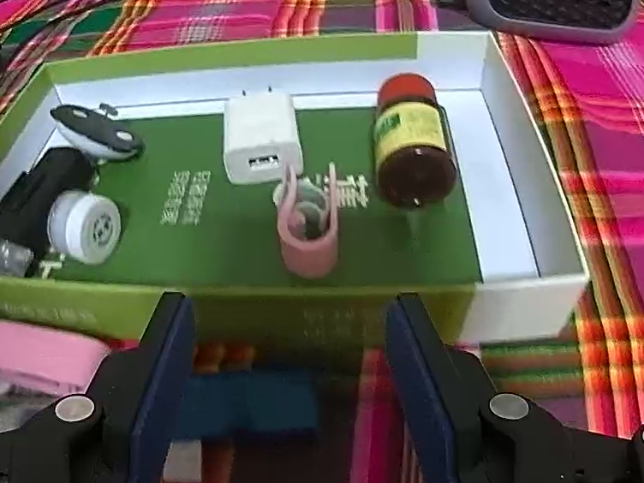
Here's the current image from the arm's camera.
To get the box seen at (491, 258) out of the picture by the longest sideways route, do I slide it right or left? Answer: Left.
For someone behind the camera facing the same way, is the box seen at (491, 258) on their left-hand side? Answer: No.
